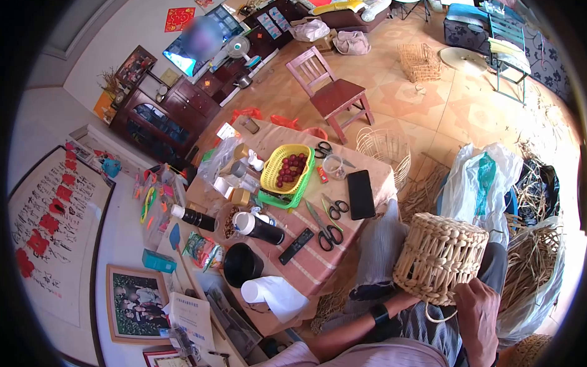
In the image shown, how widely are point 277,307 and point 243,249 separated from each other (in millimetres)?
273

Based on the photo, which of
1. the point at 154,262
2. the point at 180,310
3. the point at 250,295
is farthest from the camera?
the point at 154,262

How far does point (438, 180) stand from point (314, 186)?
692mm

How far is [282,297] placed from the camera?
52.0 centimetres

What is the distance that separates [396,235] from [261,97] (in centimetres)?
231.9

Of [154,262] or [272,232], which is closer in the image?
[272,232]

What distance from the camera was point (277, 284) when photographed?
0.556 meters

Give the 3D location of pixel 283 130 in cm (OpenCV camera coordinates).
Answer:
(-4.8, -26.4, 93.2)

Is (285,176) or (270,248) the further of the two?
(285,176)

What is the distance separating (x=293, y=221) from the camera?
0.671m

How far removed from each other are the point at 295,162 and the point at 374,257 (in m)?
0.470

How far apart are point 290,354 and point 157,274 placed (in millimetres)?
1025

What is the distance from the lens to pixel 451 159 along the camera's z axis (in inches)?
31.14

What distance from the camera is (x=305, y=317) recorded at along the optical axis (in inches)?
24.18

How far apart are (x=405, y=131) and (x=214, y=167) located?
1.130m

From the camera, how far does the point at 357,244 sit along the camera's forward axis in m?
0.631

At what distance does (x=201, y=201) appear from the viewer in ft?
3.403

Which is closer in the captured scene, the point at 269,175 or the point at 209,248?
the point at 209,248

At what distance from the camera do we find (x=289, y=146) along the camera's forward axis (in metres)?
0.753

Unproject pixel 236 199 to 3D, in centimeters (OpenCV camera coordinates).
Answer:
(-20.6, 5.6, 67.4)

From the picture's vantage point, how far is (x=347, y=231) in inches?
21.74

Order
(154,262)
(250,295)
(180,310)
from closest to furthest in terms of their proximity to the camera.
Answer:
(250,295)
(180,310)
(154,262)

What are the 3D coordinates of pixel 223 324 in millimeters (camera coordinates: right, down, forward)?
(-311, 603, 623)
